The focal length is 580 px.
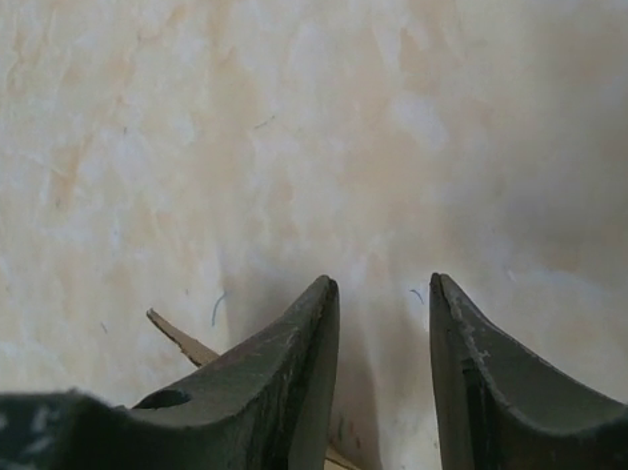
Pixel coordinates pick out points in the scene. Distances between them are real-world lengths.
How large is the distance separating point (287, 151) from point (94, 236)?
159 mm

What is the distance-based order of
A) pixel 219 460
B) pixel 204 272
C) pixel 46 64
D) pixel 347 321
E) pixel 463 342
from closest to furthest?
pixel 219 460
pixel 463 342
pixel 347 321
pixel 204 272
pixel 46 64

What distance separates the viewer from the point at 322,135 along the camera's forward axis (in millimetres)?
211

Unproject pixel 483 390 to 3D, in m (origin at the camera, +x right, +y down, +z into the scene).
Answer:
(0.023, 0.021, 0.077)

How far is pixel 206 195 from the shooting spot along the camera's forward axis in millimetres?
262

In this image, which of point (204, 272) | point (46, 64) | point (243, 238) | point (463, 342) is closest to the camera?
point (463, 342)

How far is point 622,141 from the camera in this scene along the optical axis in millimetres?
138

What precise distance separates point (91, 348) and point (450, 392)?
289mm

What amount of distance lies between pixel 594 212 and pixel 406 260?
0.211 feet

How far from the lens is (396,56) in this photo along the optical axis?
0.185m

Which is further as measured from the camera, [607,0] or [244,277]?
[244,277]

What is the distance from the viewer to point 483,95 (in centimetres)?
16.4

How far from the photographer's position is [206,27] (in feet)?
0.826

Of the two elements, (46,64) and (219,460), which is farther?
(46,64)

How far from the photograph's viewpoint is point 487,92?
163 millimetres

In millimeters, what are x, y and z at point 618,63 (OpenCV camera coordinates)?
(78, -44, 137)

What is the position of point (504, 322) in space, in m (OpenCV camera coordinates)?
(0.057, 0.026, 0.167)

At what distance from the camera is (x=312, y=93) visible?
0.213 m

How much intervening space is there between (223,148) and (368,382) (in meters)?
0.115

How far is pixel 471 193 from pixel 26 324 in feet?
1.115

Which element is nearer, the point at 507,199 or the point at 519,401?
the point at 519,401

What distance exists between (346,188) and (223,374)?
0.414 ft

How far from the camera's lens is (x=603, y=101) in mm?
140
